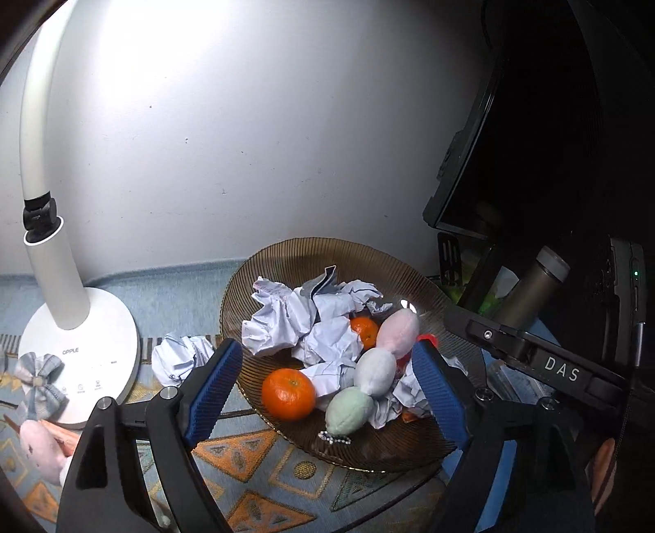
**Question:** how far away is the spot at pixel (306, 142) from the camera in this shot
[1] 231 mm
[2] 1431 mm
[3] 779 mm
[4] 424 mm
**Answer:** 1

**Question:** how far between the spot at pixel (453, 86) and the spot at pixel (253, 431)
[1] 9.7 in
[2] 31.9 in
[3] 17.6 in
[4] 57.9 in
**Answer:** 3

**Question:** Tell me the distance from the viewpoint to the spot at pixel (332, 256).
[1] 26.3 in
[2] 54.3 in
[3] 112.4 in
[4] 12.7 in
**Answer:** 4

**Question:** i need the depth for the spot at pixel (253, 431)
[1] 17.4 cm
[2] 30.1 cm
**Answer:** 1

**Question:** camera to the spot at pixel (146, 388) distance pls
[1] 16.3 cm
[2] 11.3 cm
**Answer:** 1

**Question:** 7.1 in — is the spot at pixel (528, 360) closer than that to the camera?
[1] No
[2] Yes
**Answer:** 2

